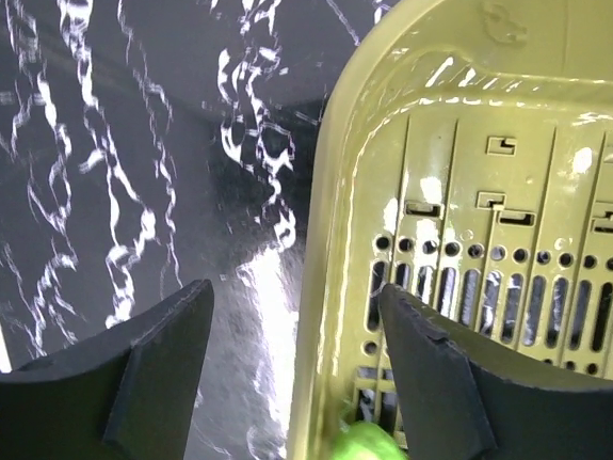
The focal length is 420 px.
lens-to-pixel <425, 144> distance: 27.8 cm
pixel <254, 154> ↔ pixel <145, 363> distance: 23.9 cm
distance pixel <425, 144> to pixel <259, 196>: 12.4 cm
pixel <259, 196> camera distance: 31.2 cm
pixel <290, 179> camera distance: 30.9 cm
pixel <235, 339> depth: 32.5 cm
